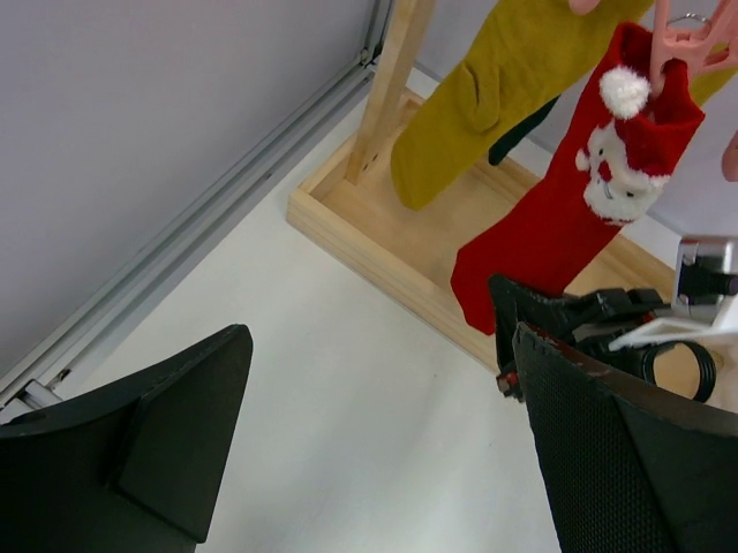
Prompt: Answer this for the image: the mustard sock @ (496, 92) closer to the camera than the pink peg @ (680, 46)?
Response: No

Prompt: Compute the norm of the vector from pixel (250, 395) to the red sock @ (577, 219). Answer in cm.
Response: It comes to 31.7 cm.

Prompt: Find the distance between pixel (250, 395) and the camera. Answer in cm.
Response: Estimated at 41.9 cm.

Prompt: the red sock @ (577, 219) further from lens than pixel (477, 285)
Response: No

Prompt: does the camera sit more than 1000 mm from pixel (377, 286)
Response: No

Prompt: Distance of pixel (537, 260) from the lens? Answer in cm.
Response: Close to 29.5 cm.

